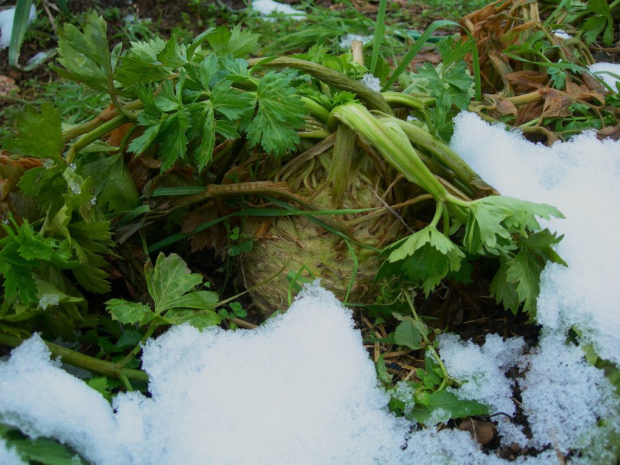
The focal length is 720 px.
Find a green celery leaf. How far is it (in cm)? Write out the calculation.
Position in the image: (276, 115)
Opposite edges: (274, 155), (278, 73)
Span in pixels = √((278 − 274)² + (155 − 73)²) = 82 px
Physical span ≈ 6.0 cm
Depth = focal length × physical span ÷ span in pixels = 720 × 6.0 ÷ 82 = 52.7 cm
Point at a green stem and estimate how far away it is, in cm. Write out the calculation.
Position in the image: (332, 80)
Opposite edges: (253, 59), (393, 113)
Span in pixels = √((393 − 253)² + (113 − 59)²) = 150 px
Physical span ≈ 11.6 cm
Depth = focal length × physical span ÷ span in pixels = 720 × 11.6 ÷ 150 = 55.7 cm
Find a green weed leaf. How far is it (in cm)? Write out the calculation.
Position in the image: (177, 285)
Opposite edges: (145, 267), (213, 309)
Span in pixels = √((213 − 145)² + (309 − 267)²) = 80 px
Physical span ≈ 5.9 cm
Depth = focal length × physical span ÷ span in pixels = 720 × 5.9 ÷ 80 = 53.1 cm
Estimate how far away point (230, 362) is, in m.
0.520
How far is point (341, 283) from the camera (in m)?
0.572
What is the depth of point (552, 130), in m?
0.645
